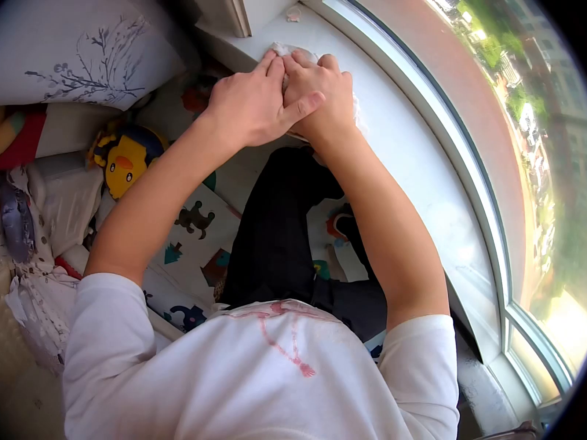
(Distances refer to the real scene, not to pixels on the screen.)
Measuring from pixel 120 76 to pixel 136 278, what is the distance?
287 millimetres

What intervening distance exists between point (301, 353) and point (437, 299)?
17.4 cm

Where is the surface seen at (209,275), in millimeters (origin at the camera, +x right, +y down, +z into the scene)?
(-408, 273, 1031)

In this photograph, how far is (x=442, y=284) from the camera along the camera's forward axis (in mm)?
222

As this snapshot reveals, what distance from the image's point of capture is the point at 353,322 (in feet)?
1.600

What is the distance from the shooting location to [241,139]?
0.217 m

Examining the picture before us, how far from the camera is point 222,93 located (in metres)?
0.203

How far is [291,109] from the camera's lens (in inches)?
8.59

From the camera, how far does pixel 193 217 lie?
3.071 feet

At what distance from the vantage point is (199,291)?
42.05 inches

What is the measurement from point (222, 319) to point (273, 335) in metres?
0.070

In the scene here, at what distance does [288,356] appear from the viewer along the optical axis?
0.216 meters

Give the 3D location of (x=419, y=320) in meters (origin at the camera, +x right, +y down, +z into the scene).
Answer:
(0.138, 0.104, 0.195)

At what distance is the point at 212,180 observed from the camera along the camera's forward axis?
89.9cm

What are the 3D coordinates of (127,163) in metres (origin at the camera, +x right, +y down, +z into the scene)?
(-0.602, -0.213, 0.640)
